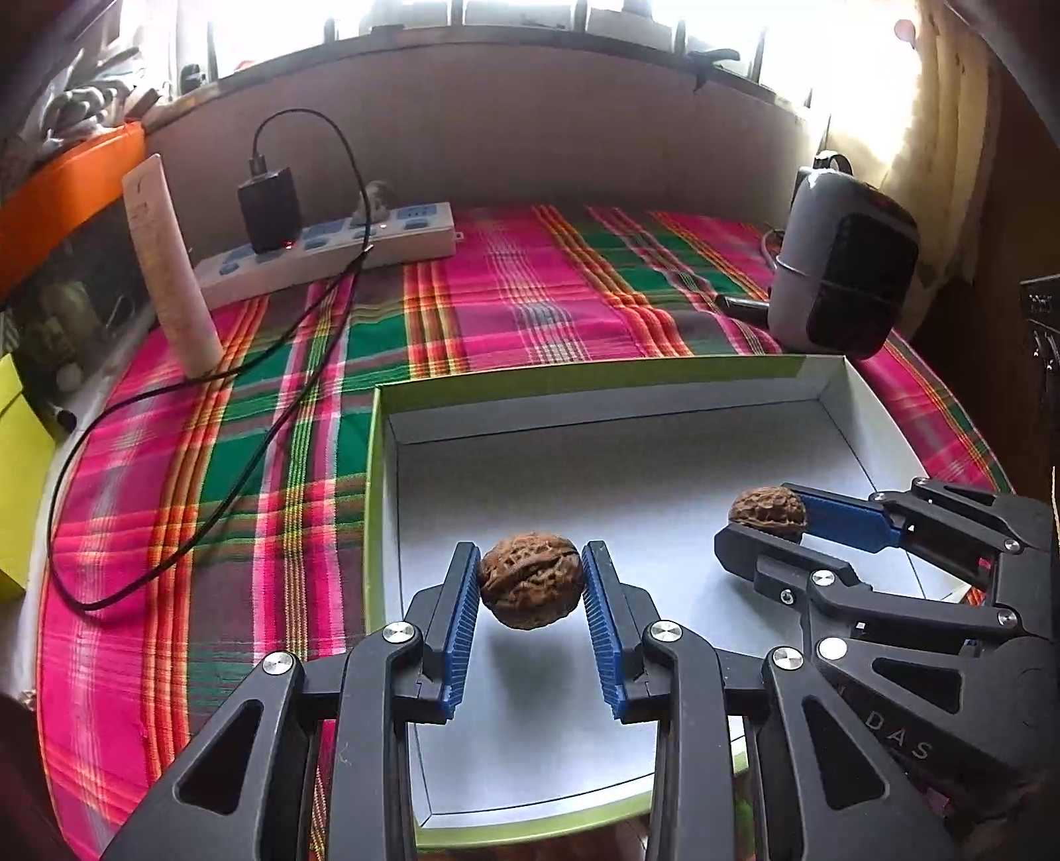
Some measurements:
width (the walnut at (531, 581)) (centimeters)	3
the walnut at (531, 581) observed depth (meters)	0.10
